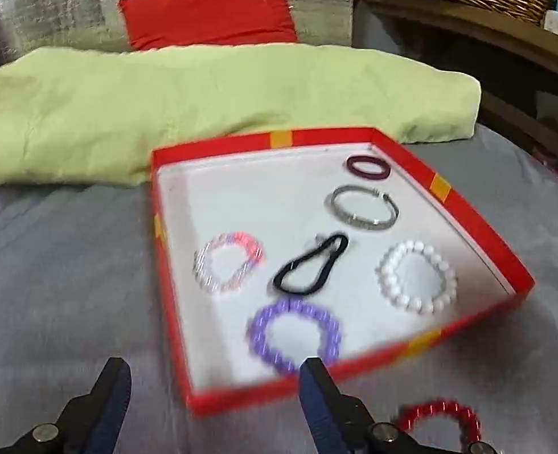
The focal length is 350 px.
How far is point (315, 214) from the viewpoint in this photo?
0.301 m

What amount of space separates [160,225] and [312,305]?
12.2cm

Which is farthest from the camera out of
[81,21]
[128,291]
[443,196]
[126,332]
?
[81,21]

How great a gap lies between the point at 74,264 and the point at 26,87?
0.267 meters

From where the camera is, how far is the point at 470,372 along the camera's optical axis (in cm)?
19.1

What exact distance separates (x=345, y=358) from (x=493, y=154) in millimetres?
471

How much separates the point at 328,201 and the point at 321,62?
0.828ft

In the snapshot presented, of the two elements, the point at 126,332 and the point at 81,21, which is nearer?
the point at 126,332

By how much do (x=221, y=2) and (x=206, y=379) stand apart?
83.0cm

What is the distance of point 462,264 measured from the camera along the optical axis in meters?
0.265

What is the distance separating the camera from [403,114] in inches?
16.81

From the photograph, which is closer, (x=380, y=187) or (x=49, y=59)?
(x=380, y=187)

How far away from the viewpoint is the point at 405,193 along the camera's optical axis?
0.340 meters

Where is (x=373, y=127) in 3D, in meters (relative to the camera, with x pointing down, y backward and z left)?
(-0.120, -0.402, -0.117)

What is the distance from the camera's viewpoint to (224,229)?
281 mm

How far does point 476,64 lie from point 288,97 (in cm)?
81.1

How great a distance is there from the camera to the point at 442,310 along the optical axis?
0.744 feet

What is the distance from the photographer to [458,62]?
35.67 inches

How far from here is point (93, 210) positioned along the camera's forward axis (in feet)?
0.997

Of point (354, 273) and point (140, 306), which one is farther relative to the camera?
point (354, 273)

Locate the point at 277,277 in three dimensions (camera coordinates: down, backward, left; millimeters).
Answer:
(34, -236, 1)

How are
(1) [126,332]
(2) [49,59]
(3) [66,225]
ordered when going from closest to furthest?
(1) [126,332] < (3) [66,225] < (2) [49,59]

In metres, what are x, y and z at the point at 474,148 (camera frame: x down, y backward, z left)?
(-0.132, -0.491, -0.317)
